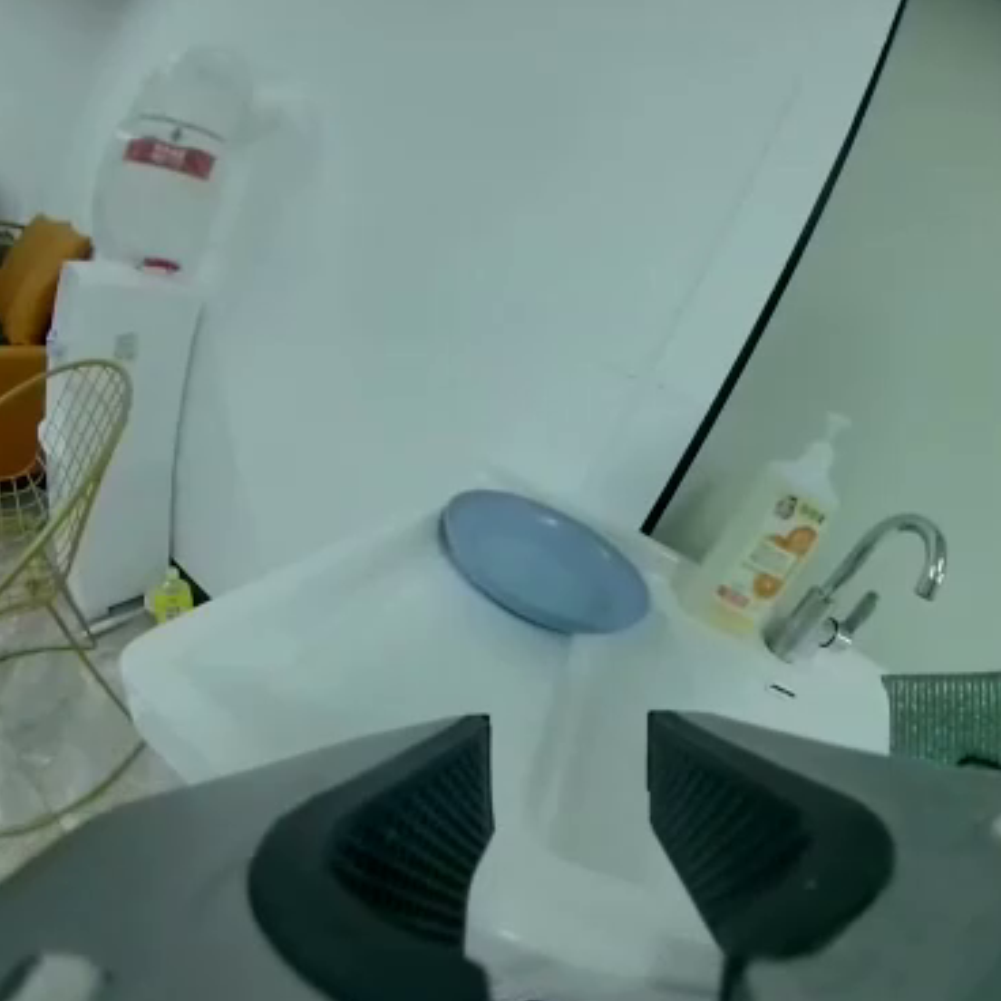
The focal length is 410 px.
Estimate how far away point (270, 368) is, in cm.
68.7
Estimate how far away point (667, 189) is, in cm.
46.8
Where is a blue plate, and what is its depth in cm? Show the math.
Pixel: (542, 558)
Endpoints: (442, 516), (643, 617)
Size in the image = sqrt((643 - 442)^2 + (617 - 516)^2) = 225 px
Physical size ≈ 24.3 cm
Depth = focal length * physical size / size in the image = 410 * 24.3 / 225 = 44.3 cm
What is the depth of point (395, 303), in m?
0.596
